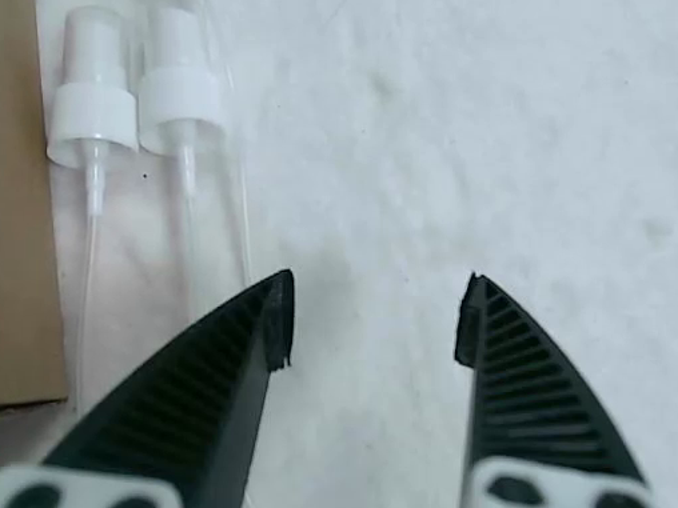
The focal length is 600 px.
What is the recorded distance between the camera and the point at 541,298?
18.0 centimetres

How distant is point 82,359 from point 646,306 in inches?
6.46

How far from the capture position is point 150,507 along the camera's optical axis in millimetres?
73

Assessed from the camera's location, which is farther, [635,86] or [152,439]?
[635,86]

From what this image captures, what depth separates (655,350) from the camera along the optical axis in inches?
6.99

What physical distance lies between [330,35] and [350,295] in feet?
0.280

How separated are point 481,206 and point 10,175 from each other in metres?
0.129

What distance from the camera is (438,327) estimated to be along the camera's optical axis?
177mm

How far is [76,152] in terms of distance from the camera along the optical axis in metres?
0.167

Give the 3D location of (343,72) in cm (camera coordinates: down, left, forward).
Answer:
(-5.8, -0.2, 19.1)

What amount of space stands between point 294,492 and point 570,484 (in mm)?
104

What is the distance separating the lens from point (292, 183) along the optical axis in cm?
18.4

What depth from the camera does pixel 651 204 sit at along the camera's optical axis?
0.608 ft

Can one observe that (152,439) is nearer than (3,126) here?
Yes

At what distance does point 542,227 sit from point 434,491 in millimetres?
83

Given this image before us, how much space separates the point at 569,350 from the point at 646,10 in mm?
119

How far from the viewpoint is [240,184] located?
185 millimetres

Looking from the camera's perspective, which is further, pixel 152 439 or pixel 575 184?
pixel 575 184

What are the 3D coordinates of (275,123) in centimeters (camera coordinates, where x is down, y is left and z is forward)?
(-4.1, 2.0, 18.7)

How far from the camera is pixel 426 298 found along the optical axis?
0.179 metres

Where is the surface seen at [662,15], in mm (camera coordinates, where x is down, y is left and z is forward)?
(-81, -109, 201)
